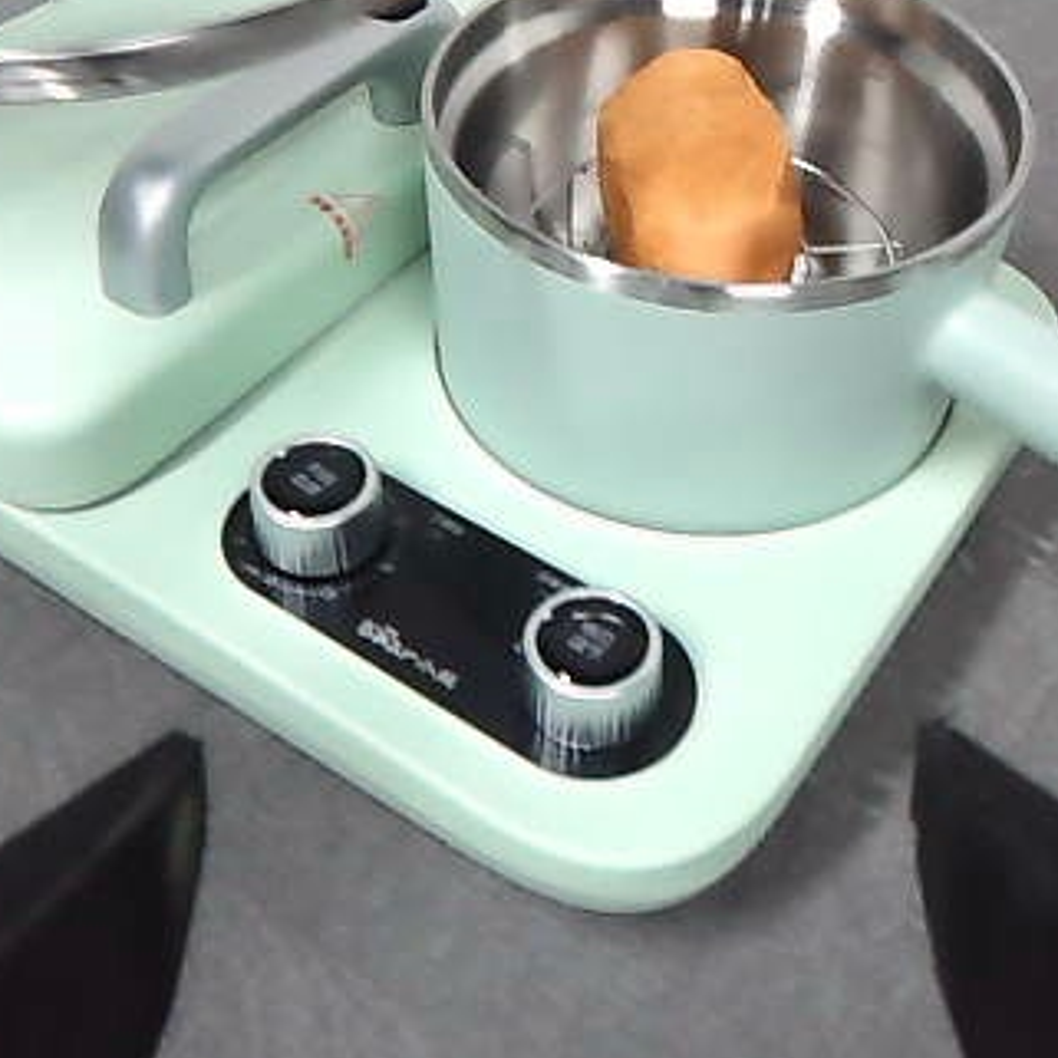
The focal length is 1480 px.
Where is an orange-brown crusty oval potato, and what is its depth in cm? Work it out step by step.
Pixel: (697, 169)
Edge pixels: (600, 175), (790, 160)
Span in the image = sqrt((790 - 600)**2 + (175 - 160)**2) = 191 px
Real span ~ 4.9 cm
Depth = focal length * real span / span in the image = 1480 * 4.9 / 191 = 38.0 cm
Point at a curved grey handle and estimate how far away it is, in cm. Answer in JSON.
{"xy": [146, 212], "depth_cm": 38.2}
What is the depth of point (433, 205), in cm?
38.4
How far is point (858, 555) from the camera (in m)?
0.387
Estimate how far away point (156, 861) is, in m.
0.108
